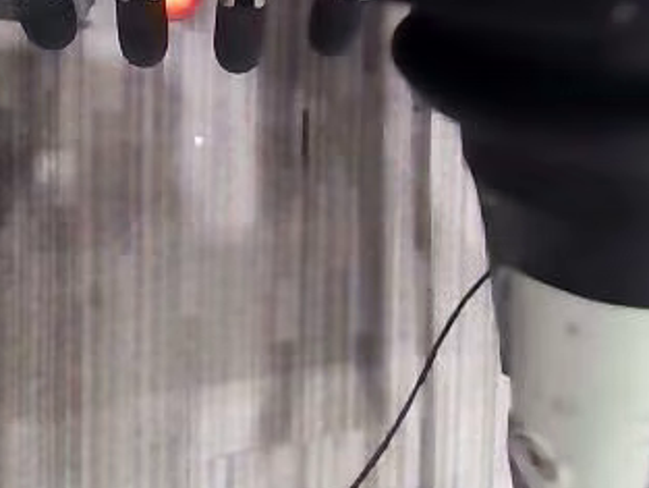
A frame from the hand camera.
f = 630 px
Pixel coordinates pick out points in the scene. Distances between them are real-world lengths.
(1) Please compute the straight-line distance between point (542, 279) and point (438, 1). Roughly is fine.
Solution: 4 cm
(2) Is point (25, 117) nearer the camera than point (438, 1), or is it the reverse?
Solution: Point (438, 1)
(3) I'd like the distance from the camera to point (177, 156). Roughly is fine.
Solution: 62 cm
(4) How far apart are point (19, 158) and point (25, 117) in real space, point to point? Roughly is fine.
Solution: 4 cm
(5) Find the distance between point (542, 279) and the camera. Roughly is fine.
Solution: 8 cm
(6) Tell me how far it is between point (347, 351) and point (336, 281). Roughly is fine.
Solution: 8 cm
